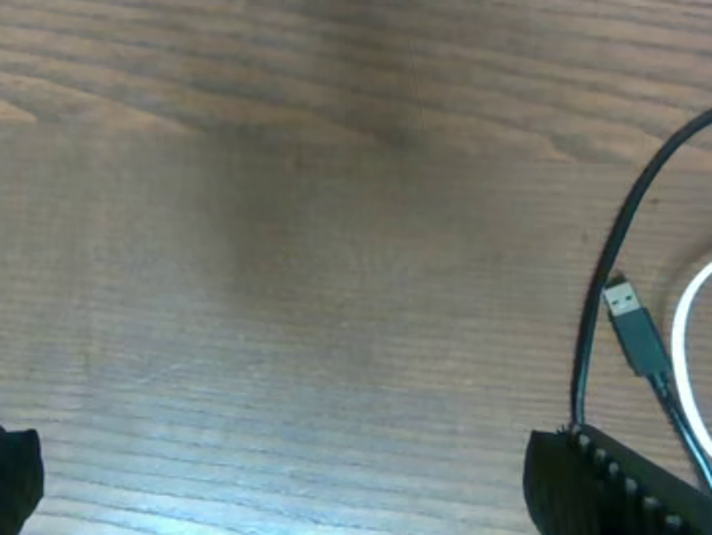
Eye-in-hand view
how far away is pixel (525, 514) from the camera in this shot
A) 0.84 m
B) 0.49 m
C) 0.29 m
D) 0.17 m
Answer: C
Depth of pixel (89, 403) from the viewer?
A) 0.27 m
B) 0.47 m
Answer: A
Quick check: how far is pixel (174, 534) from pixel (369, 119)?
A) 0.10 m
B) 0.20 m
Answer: B
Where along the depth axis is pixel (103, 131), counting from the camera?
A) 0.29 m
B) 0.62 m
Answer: A
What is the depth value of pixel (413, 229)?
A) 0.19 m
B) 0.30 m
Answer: B
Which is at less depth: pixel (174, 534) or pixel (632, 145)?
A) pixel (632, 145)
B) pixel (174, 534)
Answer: B
